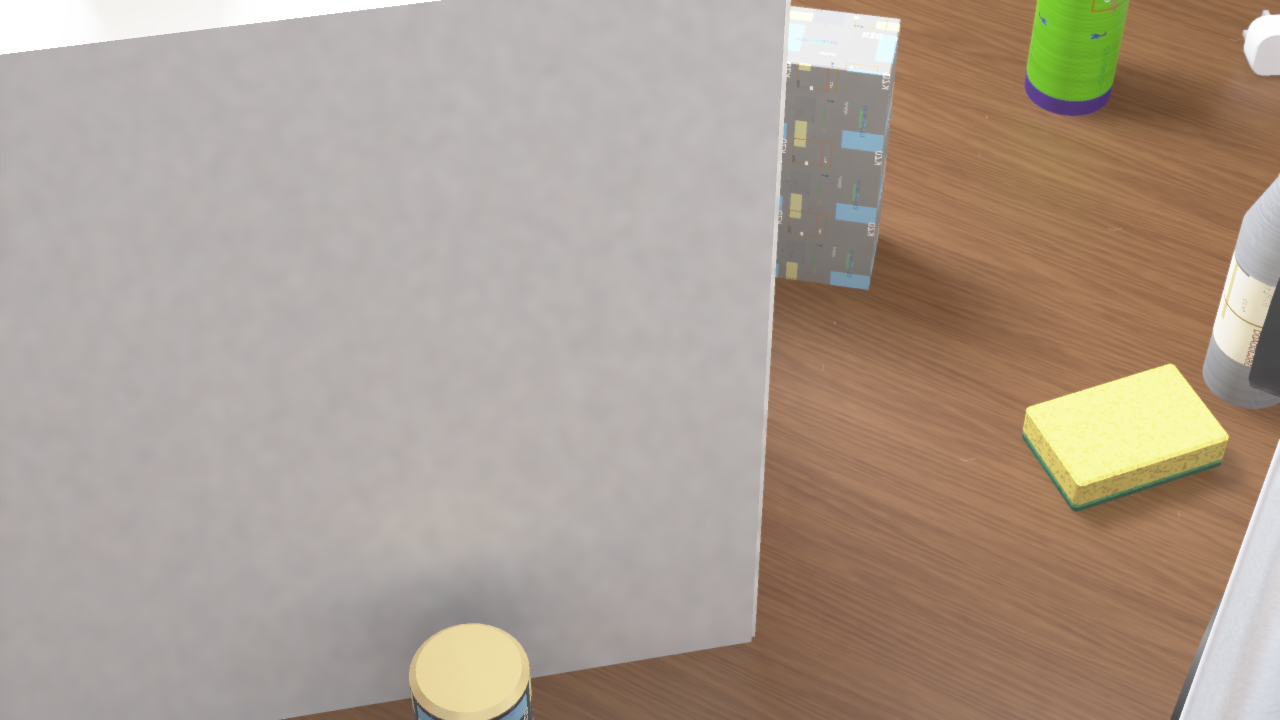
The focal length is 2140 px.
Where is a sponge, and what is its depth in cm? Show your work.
Position in the image: (1124, 437)
Opposite edges: (1040, 463), (1207, 409)
Size in pixels = √((1207 − 1040)² + (463 − 409)²) = 176 px
Physical size ≈ 11.8 cm
Distance = focal length × physical size ÷ size in pixels = 2140 × 11.8 ÷ 176 = 143.5 cm
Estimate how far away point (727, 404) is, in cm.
116.3
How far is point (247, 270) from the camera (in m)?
1.025
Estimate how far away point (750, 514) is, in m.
1.236
